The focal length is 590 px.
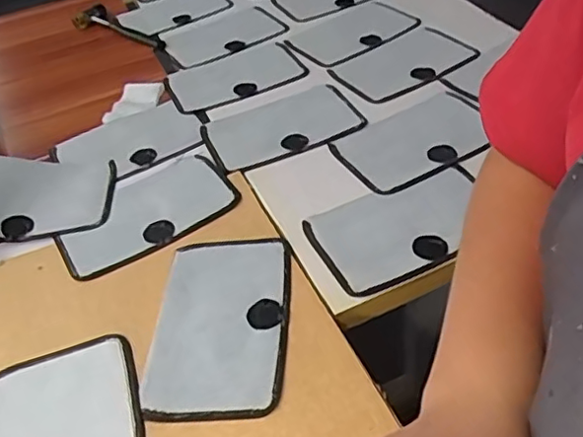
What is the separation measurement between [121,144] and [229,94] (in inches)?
7.17

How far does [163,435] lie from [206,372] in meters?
0.068

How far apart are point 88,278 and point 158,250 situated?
8.4 cm

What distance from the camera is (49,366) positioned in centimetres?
61.6

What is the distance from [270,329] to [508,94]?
0.364m

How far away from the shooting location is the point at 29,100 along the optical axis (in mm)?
971

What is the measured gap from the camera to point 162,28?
1.110m

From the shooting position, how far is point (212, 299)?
64.8 cm

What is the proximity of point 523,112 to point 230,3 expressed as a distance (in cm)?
95.0

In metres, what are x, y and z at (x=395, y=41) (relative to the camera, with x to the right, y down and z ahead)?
(0.175, -0.299, 0.988)

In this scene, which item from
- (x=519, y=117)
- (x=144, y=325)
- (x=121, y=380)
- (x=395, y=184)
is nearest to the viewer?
(x=519, y=117)

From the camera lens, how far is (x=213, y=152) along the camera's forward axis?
832mm

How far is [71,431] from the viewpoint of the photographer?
560mm

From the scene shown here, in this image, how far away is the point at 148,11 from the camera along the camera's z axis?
3.836 feet

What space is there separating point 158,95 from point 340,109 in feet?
1.009

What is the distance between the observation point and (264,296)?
64.2cm

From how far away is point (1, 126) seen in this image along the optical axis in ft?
3.151

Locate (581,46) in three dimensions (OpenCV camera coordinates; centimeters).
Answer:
(12.8, -7.6, 25.5)

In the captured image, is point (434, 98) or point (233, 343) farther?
point (434, 98)

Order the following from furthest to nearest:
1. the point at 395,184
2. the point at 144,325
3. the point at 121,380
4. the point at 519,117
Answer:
the point at 395,184 > the point at 144,325 > the point at 121,380 > the point at 519,117

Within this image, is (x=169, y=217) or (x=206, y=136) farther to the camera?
(x=206, y=136)

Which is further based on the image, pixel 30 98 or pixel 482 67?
pixel 30 98

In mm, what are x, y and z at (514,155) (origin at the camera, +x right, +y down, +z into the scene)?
(121, -34, 318)
